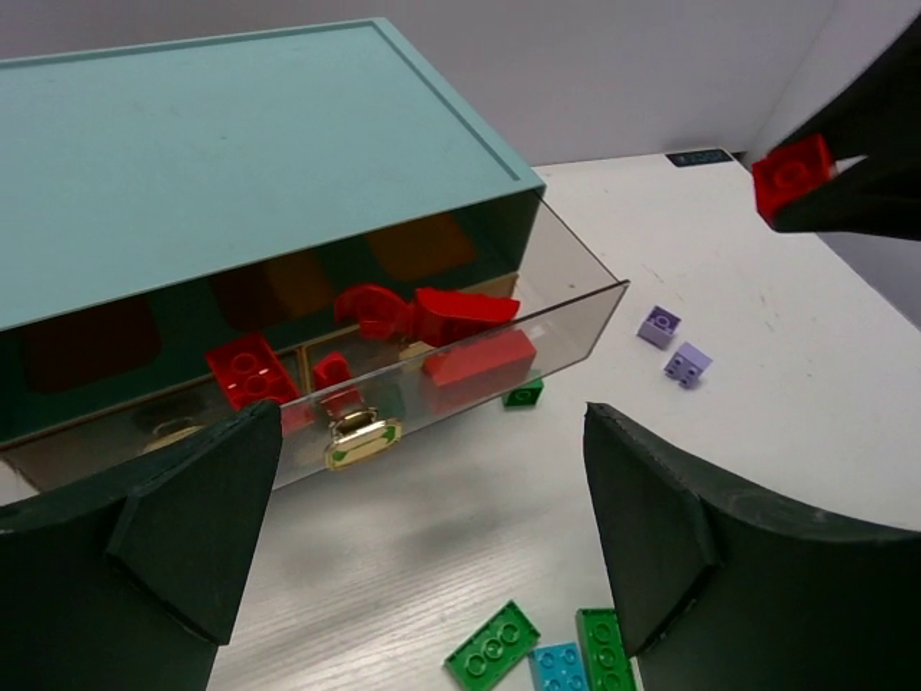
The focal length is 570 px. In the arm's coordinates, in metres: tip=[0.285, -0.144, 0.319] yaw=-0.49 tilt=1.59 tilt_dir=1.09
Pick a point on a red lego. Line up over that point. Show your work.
Red lego: pixel (251, 375)
Where the gripper would land: (374, 667)
Error right in the picture ≈ -0.084 m
Error up in the picture ≈ 0.100 m
Picture right, in the arm's axes = (cos(yaw), sin(yaw)) = (cos(-0.49), sin(-0.49)) = (0.882, -0.471)
Picture up, in the arm's axes = (-sin(yaw), cos(yaw)) = (0.471, 0.882)
Move = error right × picture right + error up × picture up = -0.084 × (0.882, -0.471) + 0.100 × (0.471, 0.882) = (-0.027, 0.128) m
Goal = tip + move = (0.285, -0.144) + (-0.027, 0.128) = (0.258, -0.016) m
Length of the move = √((-0.027)² + 0.128²) = 0.131 m
Lined up before the move (within 0.02 m)? 0.131 ≥ 0.02, so no
